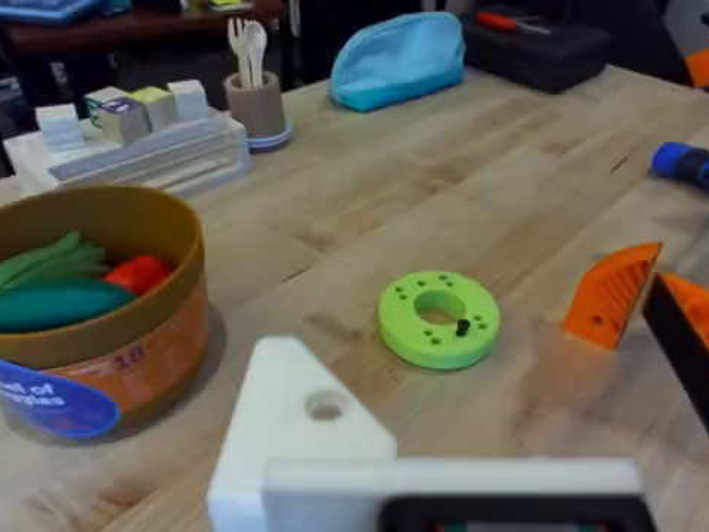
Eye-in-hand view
Q: which one closer to camera, the bucket at (65, 316) or the wedge at (615, 297)?
A: the bucket
Q: Estimate the camera's range to the spot at (133, 219). Don't use digits.
A: thirty-seven centimetres
Q: Which of these two is further from the camera: the empty holder at (146, 155), the spot at (64, 478)?
A: the empty holder at (146, 155)
Q: From the camera, how far is the spot at (380, 200)? Don't use digits.
A: fifty-four centimetres
Q: In this image, is the spot at (591, 316) over 21 centimetres away from the camera? Write 1 for yes and 0 for no.
A: 1
